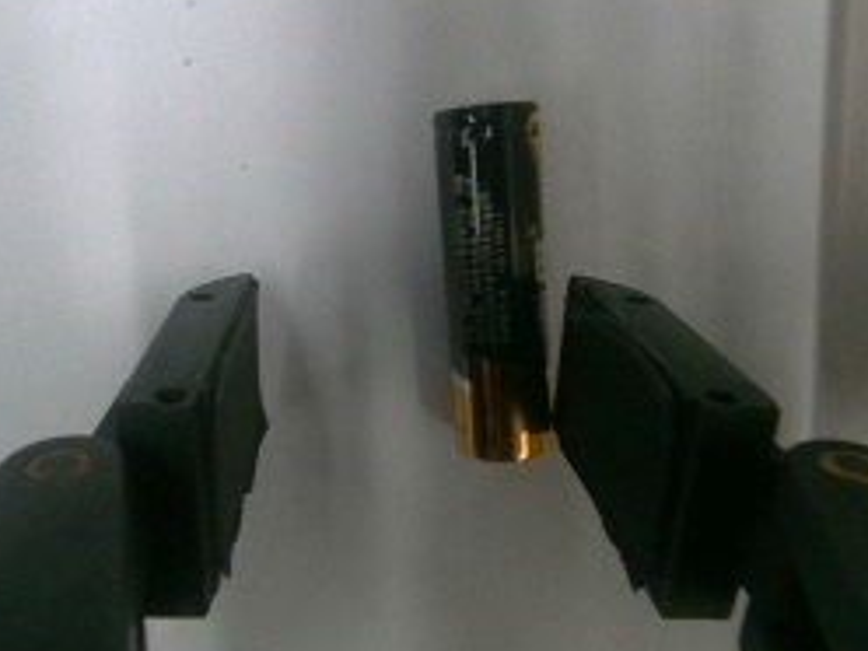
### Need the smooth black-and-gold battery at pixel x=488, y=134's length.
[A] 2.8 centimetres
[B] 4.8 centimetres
B

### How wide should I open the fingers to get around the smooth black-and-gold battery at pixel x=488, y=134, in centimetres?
1.3 centimetres.

